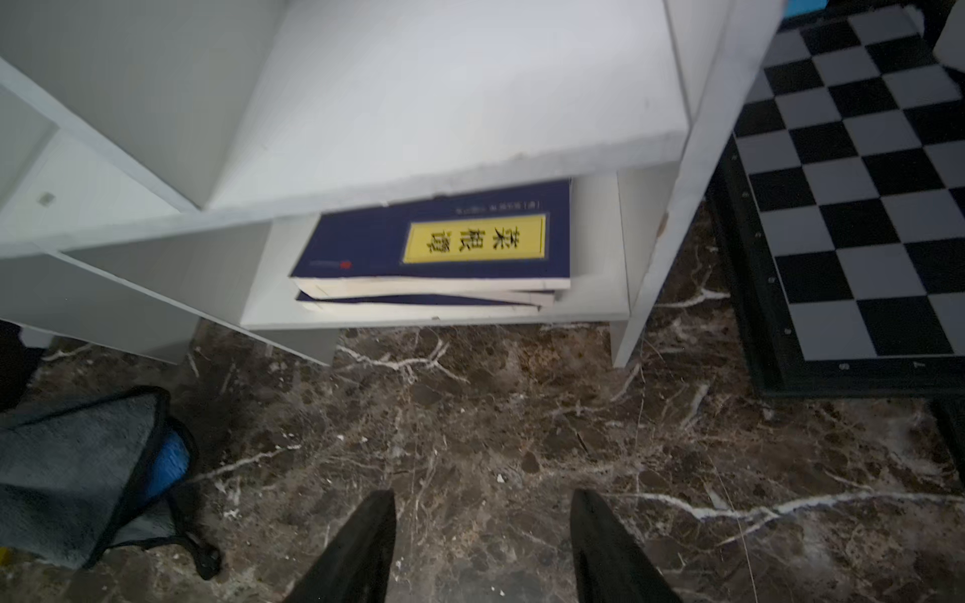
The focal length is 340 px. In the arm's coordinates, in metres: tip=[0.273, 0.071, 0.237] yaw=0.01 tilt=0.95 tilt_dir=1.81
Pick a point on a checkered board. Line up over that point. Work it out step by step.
Checkered board: at (846, 147)
Where the gripper would land: (563, 492)
Offset right in the picture ≈ 0.261 m
Offset up in the picture ≈ 0.246 m
Picture right, in the arm's axes = (cos(yaw), sin(yaw)) = (cos(0.01), sin(0.01)) = (1.000, 0.010)
Picture up, in the arm's axes = (-sin(yaw), cos(yaw)) = (-0.010, 1.000)
Move = offset right × picture right + offset up × picture up = 0.261 × (1.000, 0.010) + 0.246 × (-0.010, 1.000) = (0.259, 0.249) m
Target = tip + move = (0.273, 0.071) + (0.259, 0.249) = (0.532, 0.320) m
Length of the move = √(0.259² + 0.249²) = 0.359 m
Lined up before moving (within 0.02 m)? 0.359 ≥ 0.02, so no
